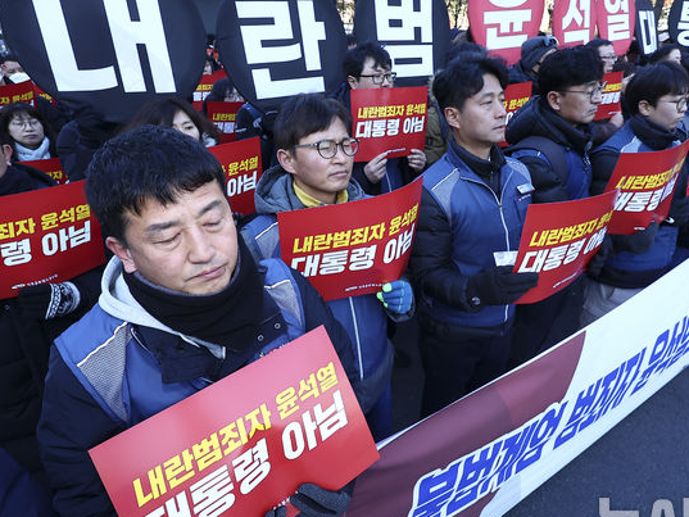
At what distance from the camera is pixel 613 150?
255 cm

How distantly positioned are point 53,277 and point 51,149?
237cm

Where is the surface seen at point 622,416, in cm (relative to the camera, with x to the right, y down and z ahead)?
(162, 92, 261)

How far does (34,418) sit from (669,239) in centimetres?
348

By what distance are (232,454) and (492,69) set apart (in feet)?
6.43

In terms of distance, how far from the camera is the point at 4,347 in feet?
6.32

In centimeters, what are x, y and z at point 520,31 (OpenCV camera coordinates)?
(168, -217, 429)

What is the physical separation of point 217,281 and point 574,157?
7.00 feet

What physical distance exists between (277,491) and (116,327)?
569mm

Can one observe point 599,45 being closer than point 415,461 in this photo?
No

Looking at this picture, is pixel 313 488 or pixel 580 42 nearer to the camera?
pixel 313 488

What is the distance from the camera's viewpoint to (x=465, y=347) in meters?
2.29

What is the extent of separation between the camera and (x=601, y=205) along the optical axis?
1.95 m

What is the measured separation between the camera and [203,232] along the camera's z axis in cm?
110

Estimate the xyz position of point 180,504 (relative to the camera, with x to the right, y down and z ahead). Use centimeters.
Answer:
(-36, 54, 102)

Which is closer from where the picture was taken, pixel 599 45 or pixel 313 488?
pixel 313 488

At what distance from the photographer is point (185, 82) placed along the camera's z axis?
2.39 m

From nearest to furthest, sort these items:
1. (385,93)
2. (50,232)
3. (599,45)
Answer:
(50,232) < (385,93) < (599,45)

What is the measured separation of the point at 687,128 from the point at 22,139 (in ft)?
15.3

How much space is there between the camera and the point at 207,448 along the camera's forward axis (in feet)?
3.42

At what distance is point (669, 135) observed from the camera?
7.99 feet

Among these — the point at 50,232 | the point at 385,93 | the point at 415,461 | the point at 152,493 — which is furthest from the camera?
the point at 385,93

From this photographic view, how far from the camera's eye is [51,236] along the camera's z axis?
1844 millimetres
